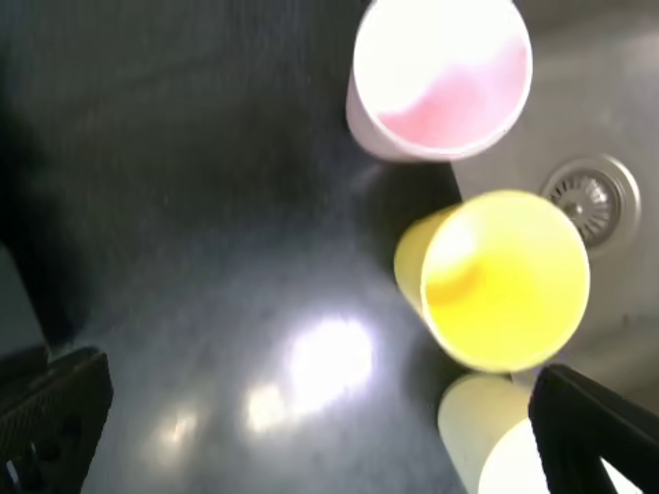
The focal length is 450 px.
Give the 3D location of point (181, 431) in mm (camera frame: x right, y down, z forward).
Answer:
(-89, 112, 262)

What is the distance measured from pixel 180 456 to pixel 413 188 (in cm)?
21.8

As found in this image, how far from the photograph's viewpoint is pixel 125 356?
0.256m

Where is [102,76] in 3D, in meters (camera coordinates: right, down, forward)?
(-0.133, -0.100, 0.251)

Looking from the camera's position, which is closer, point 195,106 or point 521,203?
point 521,203

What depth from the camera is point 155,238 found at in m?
0.258

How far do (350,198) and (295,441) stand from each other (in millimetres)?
154

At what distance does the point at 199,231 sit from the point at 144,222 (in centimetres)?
3.3

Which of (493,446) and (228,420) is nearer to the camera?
(493,446)

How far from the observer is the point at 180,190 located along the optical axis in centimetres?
26.0

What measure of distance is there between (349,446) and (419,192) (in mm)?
165

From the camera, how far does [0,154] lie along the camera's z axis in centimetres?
24.2

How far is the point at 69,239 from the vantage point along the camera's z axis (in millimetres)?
249

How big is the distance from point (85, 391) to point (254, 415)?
7.79 inches

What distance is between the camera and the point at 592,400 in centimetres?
8.3

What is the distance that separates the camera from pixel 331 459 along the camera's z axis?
10.91 inches

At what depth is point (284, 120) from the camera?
270mm

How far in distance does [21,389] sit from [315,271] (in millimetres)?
205

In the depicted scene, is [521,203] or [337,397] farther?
[337,397]

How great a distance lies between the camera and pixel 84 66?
24.9 centimetres

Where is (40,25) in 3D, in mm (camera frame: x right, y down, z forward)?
(-167, -128, 245)
